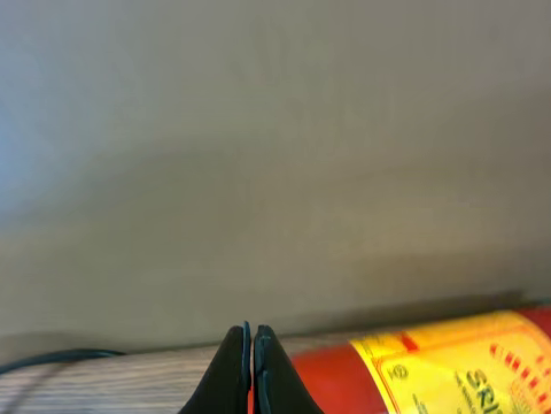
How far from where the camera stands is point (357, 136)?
5.70 inches

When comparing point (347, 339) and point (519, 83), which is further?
point (347, 339)

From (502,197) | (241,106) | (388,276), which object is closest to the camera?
(241,106)

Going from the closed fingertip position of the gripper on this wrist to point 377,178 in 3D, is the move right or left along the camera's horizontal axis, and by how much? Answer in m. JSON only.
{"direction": "right", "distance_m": 0.048}

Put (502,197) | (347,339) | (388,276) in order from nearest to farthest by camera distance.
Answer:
(502,197) < (388,276) < (347,339)

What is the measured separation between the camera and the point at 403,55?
0.128m

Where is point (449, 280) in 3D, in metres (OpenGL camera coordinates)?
(0.089, -0.038, -0.198)

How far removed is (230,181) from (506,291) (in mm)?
161

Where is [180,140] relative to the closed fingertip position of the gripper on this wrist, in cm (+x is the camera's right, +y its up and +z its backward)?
(-3.0, 6.0, -4.8)

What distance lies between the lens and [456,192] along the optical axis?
0.164m

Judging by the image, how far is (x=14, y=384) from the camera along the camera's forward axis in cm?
22.8

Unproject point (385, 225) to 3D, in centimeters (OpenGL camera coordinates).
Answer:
(5.0, -0.9, -17.4)

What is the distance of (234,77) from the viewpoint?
12.9 cm

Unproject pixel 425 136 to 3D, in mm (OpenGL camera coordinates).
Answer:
(57, 27, -146)

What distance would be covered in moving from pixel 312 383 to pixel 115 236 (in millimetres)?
108

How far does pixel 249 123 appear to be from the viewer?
0.458ft

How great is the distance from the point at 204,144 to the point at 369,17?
0.072 metres

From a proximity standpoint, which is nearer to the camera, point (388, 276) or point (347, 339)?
point (388, 276)

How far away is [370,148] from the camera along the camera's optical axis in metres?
0.148

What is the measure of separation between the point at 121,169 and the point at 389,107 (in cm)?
10.8

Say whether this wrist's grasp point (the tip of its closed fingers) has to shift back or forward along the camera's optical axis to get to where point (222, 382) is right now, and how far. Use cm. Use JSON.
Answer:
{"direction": "back", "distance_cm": 3.1}

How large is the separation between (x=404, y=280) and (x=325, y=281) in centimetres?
4.1

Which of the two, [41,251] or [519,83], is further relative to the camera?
[41,251]

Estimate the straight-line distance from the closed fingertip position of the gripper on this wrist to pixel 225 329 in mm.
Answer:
133

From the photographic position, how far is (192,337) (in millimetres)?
225

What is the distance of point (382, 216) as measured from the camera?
0.170 m
